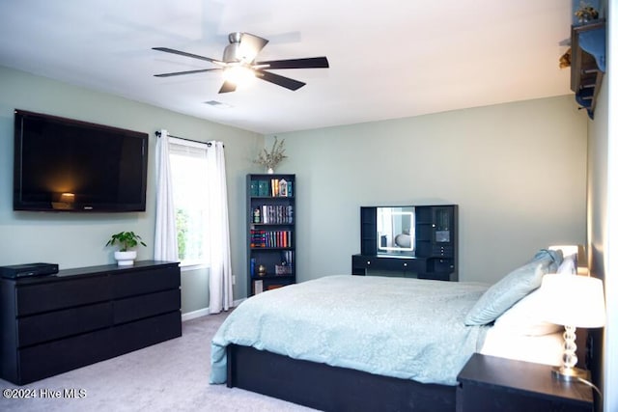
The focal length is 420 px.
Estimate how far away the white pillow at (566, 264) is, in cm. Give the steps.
Opposite edges: (556, 272), (577, 272)
Real size ≈ 11.6 cm
Apparent size = 577 - 556 = 21 px
Distance = focal length × real size / apparent size = 420 × 11.6 / 21 = 232.0 cm
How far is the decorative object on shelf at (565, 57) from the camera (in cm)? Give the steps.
Opposite edges: (567, 48), (567, 68)
Real size ≈ 14.5 cm
Apparent size = 68 - 48 = 20 px
Distance = focal length × real size / apparent size = 420 × 14.5 / 20 = 304.5 cm
